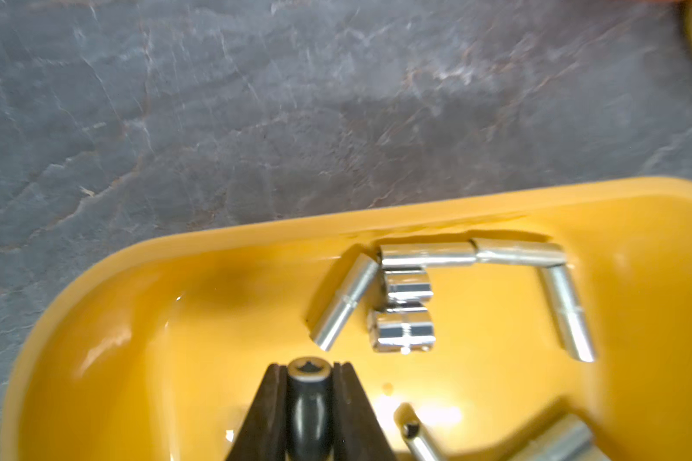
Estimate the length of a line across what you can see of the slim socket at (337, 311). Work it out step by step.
True span ≈ 4.5 cm
Endpoints: (317, 345), (371, 258)
Span in pixels = sqrt((371 - 317)^2 + (345 - 258)^2) = 102 px
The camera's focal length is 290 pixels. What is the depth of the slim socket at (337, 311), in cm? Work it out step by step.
Depth = focal length * true span / span in pixels = 290 * 4.5 / 102 = 12.8 cm
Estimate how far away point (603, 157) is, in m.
0.165
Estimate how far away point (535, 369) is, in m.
0.151
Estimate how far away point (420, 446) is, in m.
0.136
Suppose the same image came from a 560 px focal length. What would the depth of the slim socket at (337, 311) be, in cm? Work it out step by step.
Depth = focal length * true span / span in pixels = 560 * 4.5 / 102 = 24.7 cm
